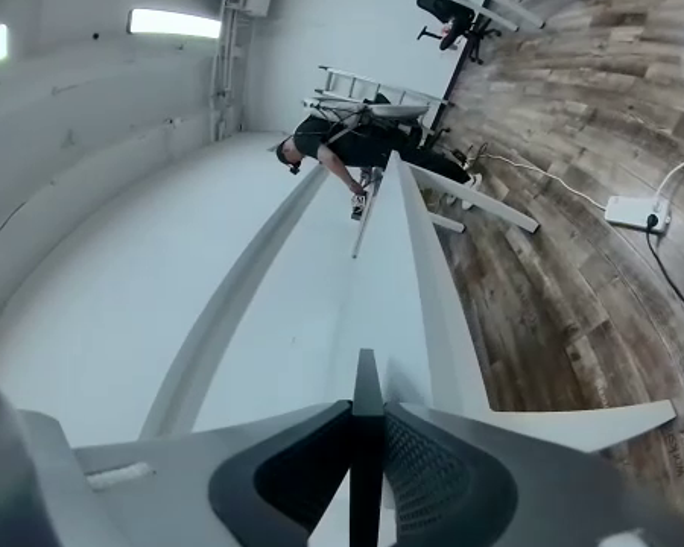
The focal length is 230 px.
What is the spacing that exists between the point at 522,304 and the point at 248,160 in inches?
118.28

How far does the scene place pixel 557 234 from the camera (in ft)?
2.236

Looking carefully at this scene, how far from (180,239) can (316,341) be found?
1.205 metres

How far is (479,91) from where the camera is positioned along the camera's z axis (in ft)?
5.435

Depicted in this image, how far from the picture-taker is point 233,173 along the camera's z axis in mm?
2290

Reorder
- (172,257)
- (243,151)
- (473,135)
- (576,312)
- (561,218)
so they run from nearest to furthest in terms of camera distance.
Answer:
(576,312), (561,218), (172,257), (473,135), (243,151)

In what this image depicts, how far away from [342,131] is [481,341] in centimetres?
153.5

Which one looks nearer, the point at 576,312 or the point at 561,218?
the point at 576,312

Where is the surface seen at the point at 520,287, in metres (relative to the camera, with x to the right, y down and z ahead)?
(0.774, 0.050, 0.824)

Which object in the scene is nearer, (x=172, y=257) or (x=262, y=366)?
(x=262, y=366)

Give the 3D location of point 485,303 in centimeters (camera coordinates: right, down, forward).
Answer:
(73.5, 14.4, 103.4)

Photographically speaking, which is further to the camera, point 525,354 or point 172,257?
point 172,257

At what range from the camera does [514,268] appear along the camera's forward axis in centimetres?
89.3

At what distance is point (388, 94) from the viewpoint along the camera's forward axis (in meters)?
2.686

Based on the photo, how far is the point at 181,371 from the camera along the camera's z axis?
3.156ft

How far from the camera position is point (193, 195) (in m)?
1.907

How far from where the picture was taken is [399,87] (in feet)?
8.499

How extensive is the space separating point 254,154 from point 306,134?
1.657 m

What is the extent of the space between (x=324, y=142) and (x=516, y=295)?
4.817 ft

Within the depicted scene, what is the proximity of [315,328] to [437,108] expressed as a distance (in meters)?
3.184

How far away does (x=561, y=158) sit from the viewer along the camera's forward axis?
27.37 inches

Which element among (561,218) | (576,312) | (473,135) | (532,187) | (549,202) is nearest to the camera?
(576,312)

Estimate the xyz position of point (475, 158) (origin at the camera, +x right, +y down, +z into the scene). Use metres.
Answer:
(0.989, -0.907, 1.506)
